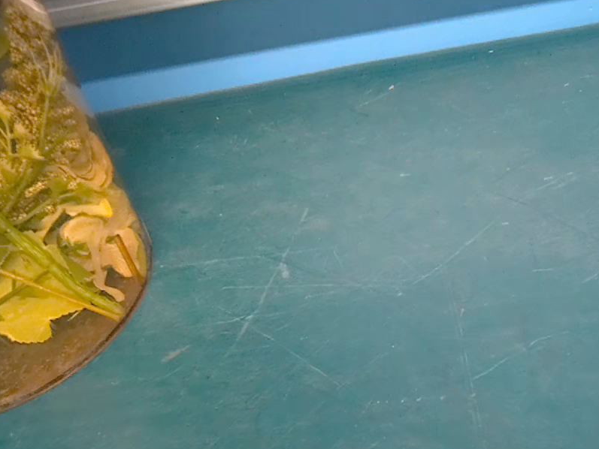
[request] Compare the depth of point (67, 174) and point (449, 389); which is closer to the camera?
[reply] Point (449, 389) is closer to the camera.
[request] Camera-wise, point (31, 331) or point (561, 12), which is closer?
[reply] Going with point (31, 331).
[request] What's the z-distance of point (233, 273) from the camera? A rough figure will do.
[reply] Maybe 24 cm.
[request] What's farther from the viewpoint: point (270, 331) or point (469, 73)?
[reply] Looks like point (469, 73).
